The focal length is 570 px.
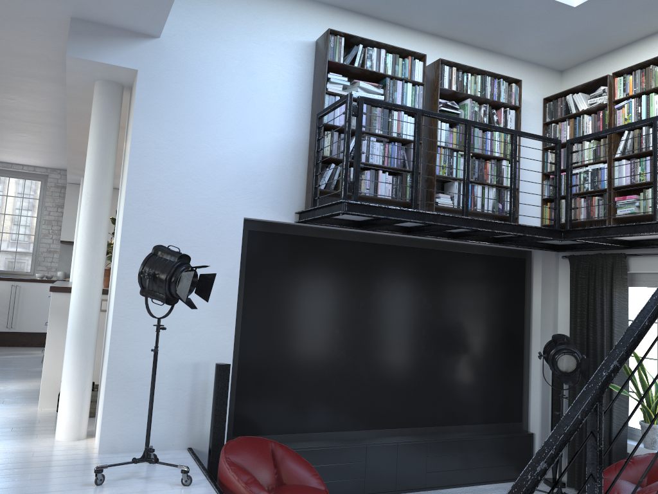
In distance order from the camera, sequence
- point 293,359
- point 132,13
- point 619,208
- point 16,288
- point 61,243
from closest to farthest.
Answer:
point 132,13
point 293,359
point 619,208
point 16,288
point 61,243

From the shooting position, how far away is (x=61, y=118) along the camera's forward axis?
735cm

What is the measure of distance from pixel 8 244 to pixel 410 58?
8.72m

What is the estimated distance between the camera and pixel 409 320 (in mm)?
5628

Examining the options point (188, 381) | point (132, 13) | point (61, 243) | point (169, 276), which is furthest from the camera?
point (61, 243)

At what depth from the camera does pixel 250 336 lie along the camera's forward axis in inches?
195

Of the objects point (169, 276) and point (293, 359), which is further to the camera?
point (293, 359)

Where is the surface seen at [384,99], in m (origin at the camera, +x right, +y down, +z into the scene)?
(0.51, -1.15, 5.25)

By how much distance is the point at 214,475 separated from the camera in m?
4.40

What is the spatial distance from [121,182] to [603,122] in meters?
4.66

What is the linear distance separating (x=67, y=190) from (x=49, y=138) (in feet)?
7.54

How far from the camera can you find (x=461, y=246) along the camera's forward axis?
5951 millimetres

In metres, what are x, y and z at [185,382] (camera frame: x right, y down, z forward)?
(-1.15, 1.27, 4.58)

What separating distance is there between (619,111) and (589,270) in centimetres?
161

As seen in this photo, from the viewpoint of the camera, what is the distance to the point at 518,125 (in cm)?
590

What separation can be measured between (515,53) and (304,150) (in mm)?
2741

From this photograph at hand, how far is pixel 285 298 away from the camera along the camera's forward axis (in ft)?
16.8

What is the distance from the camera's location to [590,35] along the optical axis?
567 centimetres

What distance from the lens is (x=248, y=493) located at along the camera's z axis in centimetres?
372

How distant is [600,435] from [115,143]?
177 inches

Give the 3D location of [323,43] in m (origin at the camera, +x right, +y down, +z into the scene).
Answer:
(-0.05, -1.62, 5.12)

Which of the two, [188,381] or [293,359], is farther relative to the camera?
[293,359]

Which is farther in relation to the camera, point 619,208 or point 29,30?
point 619,208
